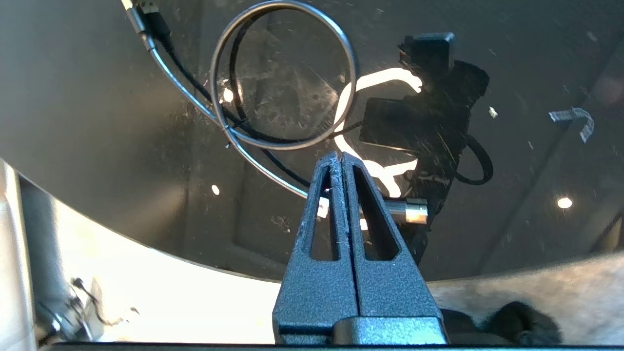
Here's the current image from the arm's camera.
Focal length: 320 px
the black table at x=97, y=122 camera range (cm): 26.9
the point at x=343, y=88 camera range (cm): 19.3
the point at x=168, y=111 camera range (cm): 24.2
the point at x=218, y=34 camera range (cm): 20.8
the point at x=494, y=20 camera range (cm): 15.7
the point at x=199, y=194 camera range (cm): 26.0
